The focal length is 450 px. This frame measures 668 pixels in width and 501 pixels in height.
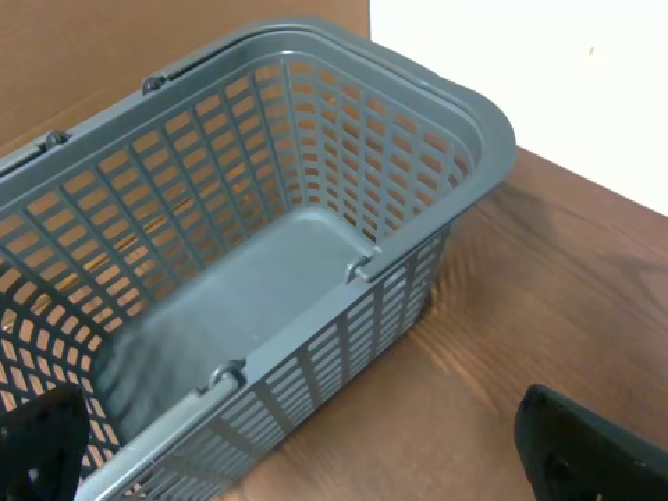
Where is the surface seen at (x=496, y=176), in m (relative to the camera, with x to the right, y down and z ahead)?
(0.104, -0.048, 0.300)

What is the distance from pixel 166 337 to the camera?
0.54m

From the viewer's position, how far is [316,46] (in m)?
0.43

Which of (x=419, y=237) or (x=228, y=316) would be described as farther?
(x=228, y=316)

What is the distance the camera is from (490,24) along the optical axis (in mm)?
614

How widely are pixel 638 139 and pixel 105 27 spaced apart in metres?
0.64

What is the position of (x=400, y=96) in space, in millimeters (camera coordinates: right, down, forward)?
(55, -129, 386)

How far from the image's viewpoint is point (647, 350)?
1.665ft

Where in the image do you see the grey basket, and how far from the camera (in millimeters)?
(461, 103), 345 millimeters

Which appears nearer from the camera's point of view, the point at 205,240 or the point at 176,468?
the point at 176,468

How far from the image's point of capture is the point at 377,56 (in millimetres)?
390

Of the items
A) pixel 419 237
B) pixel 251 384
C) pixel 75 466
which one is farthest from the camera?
pixel 419 237

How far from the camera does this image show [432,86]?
35.9cm

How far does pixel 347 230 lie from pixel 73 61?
0.38m

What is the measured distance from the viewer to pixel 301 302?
0.56m

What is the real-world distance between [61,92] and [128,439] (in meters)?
0.40

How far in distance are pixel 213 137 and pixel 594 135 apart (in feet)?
1.58

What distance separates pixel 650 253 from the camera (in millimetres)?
574
